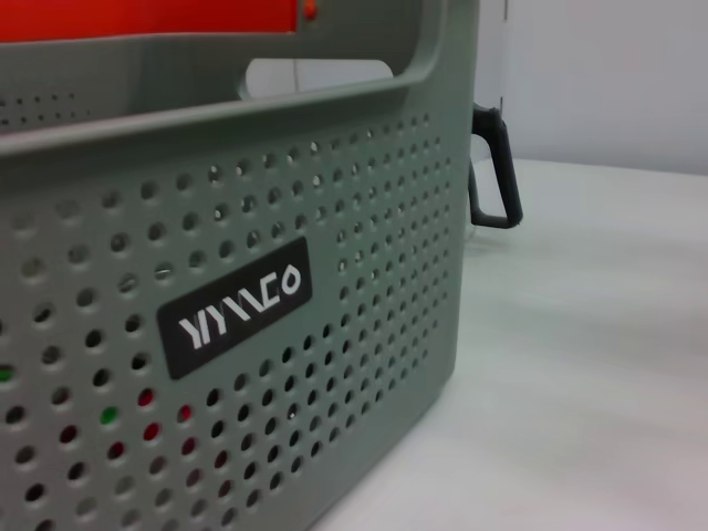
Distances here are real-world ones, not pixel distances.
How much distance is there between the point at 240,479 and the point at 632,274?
1.216ft

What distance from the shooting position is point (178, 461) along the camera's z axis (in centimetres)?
18.4

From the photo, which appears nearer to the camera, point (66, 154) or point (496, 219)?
point (66, 154)

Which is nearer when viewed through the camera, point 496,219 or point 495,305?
point 495,305

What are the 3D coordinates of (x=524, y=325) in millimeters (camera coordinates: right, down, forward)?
(109, 34, 413)

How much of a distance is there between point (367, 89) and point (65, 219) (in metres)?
0.10

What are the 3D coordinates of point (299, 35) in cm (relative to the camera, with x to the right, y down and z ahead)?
(-2.7, -13.2, 38.1)

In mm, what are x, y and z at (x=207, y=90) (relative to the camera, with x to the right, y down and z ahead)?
(-87, -113, 424)

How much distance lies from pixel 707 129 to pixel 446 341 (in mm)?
619

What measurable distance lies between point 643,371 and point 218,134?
0.28 metres

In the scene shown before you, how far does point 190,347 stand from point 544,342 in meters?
0.27

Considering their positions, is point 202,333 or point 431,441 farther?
point 431,441

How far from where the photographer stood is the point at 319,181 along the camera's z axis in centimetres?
21.2

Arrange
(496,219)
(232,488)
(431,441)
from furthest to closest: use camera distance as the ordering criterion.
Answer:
(496,219), (431,441), (232,488)

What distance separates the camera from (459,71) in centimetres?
27.5

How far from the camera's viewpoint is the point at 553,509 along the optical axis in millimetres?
262

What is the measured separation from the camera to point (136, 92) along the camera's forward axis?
1.405 feet

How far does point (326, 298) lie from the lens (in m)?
0.22

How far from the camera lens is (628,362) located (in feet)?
1.21

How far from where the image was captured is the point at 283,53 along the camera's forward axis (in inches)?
15.36

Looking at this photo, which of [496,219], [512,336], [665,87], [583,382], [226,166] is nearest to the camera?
[226,166]

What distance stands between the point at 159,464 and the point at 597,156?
0.79m

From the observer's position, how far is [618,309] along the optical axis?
1.413 feet
